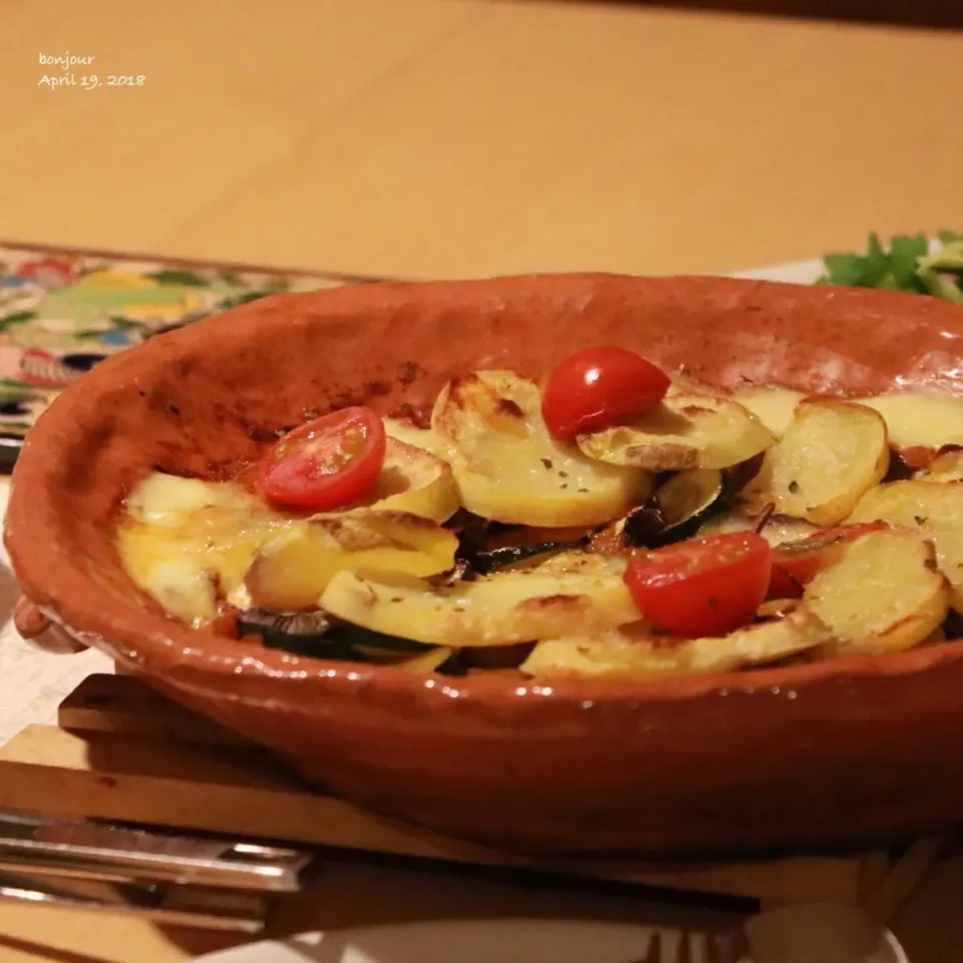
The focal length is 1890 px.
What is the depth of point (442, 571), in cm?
40.3
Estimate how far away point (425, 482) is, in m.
0.426
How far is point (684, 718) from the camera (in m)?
0.339
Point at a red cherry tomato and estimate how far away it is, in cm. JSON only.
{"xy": [702, 583], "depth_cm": 36.9}
